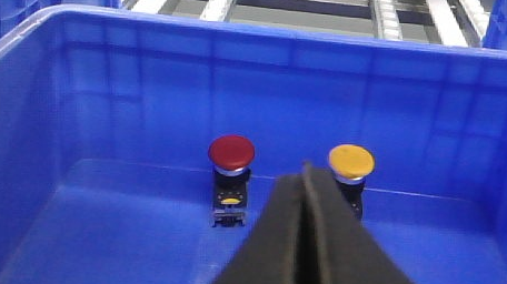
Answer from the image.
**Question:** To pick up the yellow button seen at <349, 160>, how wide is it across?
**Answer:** 36 mm

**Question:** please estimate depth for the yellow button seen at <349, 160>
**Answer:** 437 mm

